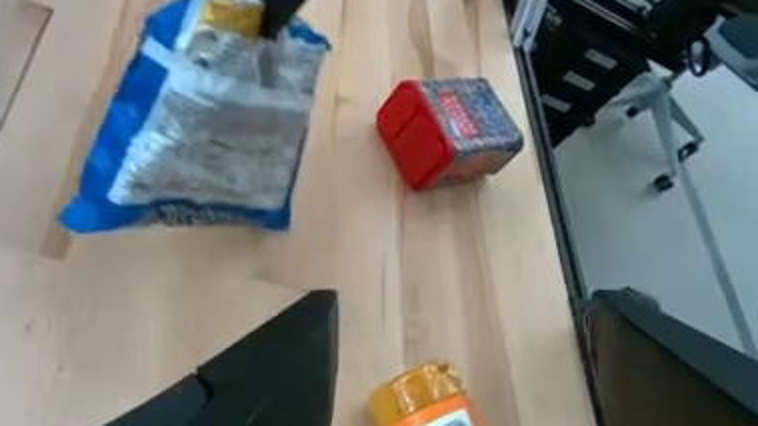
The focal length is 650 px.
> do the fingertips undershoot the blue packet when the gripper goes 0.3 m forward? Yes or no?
No
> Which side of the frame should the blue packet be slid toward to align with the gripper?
Right
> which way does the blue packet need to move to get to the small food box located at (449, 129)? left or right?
Right
